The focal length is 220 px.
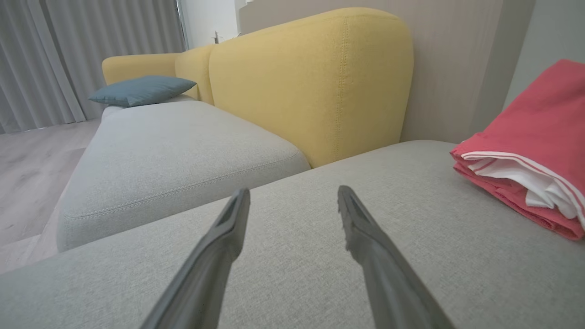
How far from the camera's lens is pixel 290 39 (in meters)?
0.632

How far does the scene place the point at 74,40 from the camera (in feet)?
7.818

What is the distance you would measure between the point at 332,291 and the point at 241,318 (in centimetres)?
7.3

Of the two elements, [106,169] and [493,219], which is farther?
[106,169]

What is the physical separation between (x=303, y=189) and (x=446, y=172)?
0.247m

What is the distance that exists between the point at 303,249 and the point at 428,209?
0.555ft

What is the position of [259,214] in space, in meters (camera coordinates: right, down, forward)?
(-0.042, 0.052, 0.283)

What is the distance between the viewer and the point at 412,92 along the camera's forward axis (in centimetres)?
66.9

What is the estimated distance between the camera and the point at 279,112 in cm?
74.2

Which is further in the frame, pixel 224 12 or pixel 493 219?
pixel 224 12

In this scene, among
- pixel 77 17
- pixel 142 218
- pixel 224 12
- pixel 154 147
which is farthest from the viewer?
pixel 77 17

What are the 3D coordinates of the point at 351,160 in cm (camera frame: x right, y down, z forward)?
(12.0, -2.9, 45.6)

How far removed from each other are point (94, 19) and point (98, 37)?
0.594ft

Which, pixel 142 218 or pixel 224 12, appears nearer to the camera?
pixel 142 218

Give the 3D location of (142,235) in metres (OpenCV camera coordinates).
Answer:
(-0.181, 0.075, 0.266)

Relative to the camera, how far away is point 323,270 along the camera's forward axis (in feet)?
0.650

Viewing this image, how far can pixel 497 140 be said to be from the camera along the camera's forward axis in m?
0.296

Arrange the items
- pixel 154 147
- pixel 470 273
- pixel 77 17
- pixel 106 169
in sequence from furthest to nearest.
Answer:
1. pixel 77 17
2. pixel 154 147
3. pixel 106 169
4. pixel 470 273

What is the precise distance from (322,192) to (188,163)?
32.7 cm

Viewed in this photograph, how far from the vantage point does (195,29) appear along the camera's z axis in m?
2.354

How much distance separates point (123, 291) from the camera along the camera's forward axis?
19.0 centimetres

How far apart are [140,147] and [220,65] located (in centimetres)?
74.9

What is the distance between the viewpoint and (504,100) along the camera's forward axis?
589mm
